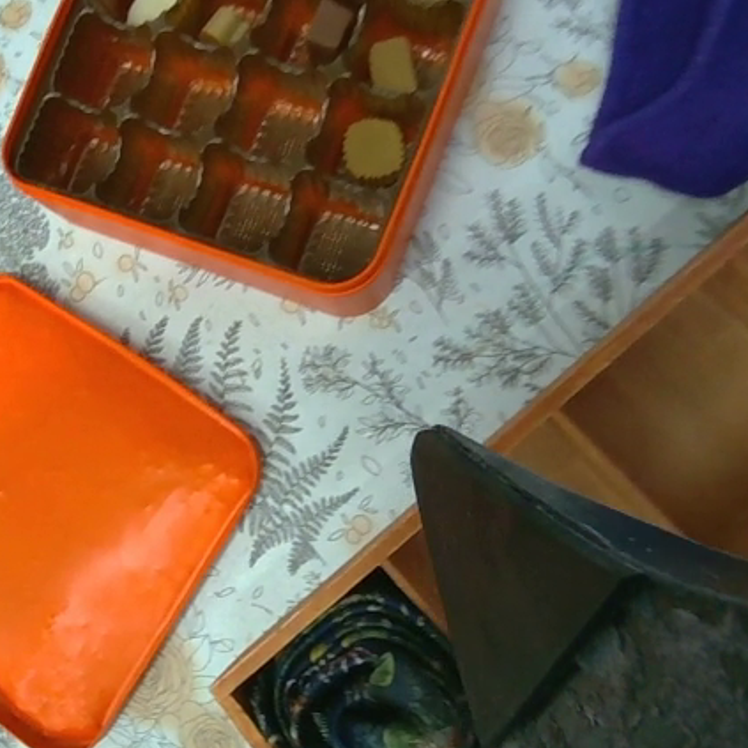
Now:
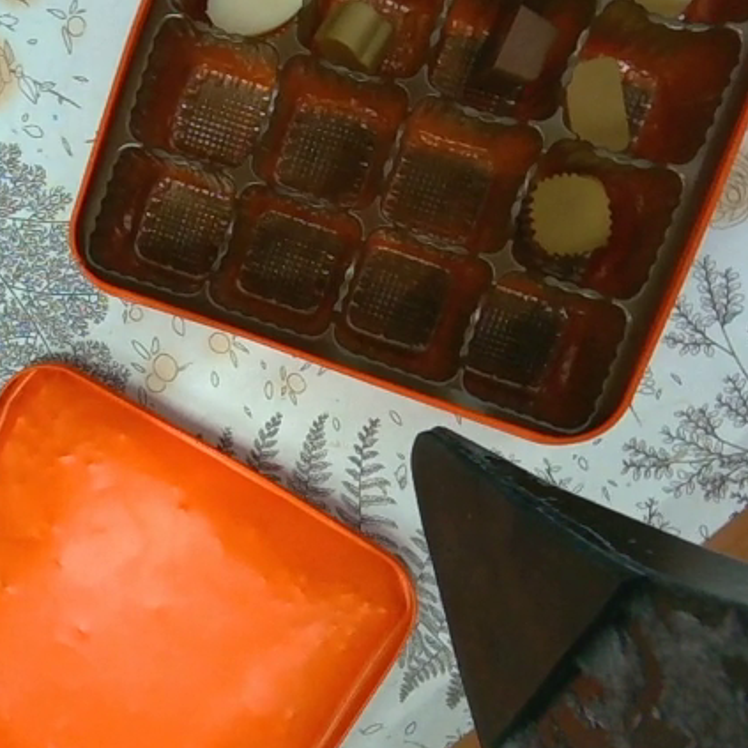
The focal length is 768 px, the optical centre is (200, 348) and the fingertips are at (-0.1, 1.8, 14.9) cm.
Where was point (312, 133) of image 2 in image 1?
[202, 108]
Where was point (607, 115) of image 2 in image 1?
[401, 80]
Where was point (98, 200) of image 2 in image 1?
[27, 131]
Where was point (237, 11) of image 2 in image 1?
[139, 13]
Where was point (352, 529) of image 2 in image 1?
[217, 412]
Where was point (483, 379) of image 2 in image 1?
[317, 278]
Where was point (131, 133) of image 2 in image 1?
[54, 87]
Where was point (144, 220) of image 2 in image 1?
[76, 170]
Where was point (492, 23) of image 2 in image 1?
[311, 16]
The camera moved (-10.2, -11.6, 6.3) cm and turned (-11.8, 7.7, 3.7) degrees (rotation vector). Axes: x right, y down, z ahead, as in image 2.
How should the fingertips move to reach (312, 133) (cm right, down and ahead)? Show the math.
Same point in image 1: (202, 108)
Lens distortion: small
With the camera's turn undone = (202, 108) rotated by (11.8, -7.7, -3.7) degrees = (70, -80)
Parallax in x = 70 - 312 = -242 px
Pixels from centre = 70 - 200 = -130 px
Depth = (focal length × move right - pixels from centre × move ahead) / parallax = (768 × (-10.2) - (-130) × 6.3) / (-242) = (-7833.6 - (-819)) / (-242) = -7014.6 / (-242) = 29.0 cm
Right of the camera = (x - centre x) × depth / focal length = (312 - 200) × 29.0 / 768 = 4.2 cm
Down from the camera = (y - centre y) × depth / focal length = (133 - 348) × 29.0 / 768 = -8.1 cm
From the fingertips = (right, down, depth) - fingertips = (4.2, -8.1, 29.0) - (-0.1, 1.8, 14.9) = (4.3, -9.9, 14.1) cm
Between the fingers? no
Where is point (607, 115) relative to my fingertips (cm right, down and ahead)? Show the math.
Same point in image 1: (401, 80)
Lens distortion: small
With the camera's turn undone = (401, 80) rotated by (11.8, -7.7, -3.7) degrees = (284, -115)
Parallax in x = 284 - 607 = -323 px
Pixels from centre = 284 - 200 = 84 px
Depth = (focal length × move right - pixels from centre × move ahead) / parallax = (768 × (-10.2) - 84 × 6.3) / (-323) = (-7833.6 - 529.2) / (-323) = -8362.8 / (-323) = 25.9 cm
Right of the camera ≈ 13.9 cm
Down from the camera ≈ -7.9 cm
From the fingertips = (right, down, depth) - fingertips = (13.9, -7.9, 25.9) - (-0.1, 1.8, 14.9) = (14.0, -9.7, 11.0) cm
Between the fingers? no
